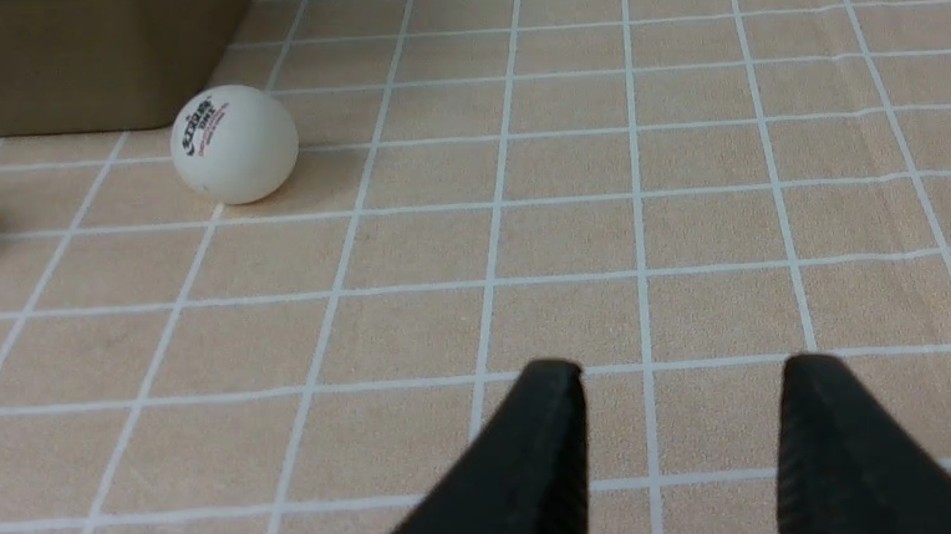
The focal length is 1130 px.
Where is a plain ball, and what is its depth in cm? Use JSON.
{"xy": [235, 135], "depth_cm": 36.9}
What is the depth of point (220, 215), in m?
0.39
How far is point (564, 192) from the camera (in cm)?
39.1
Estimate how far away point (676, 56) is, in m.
0.46
